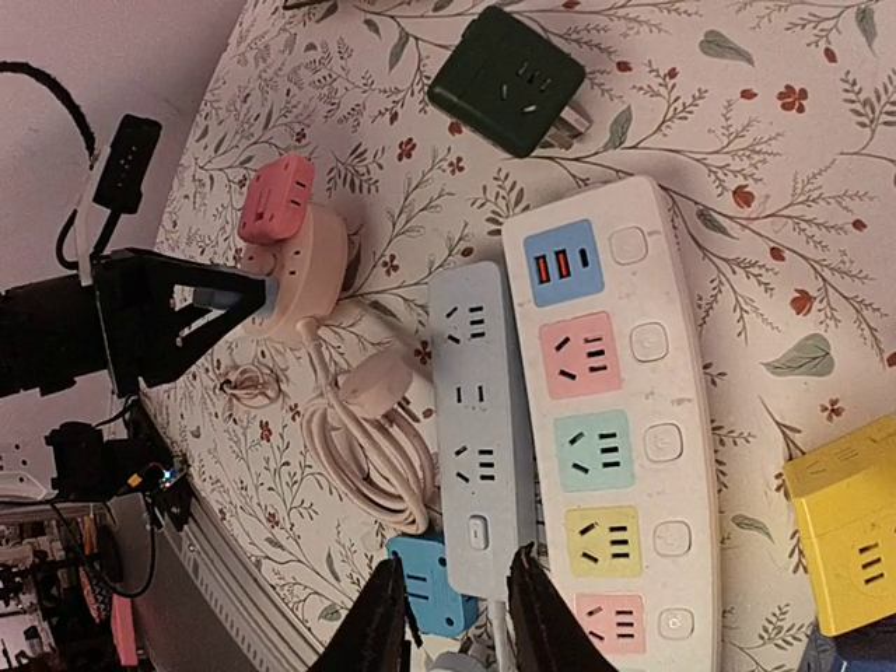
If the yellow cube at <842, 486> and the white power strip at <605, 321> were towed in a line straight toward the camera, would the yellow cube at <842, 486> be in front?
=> yes
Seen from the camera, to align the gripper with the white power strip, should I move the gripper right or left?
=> right
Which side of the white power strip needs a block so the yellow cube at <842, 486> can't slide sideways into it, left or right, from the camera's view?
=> right
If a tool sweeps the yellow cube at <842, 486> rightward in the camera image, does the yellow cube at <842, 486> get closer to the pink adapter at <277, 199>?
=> no
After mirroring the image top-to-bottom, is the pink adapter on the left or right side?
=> left
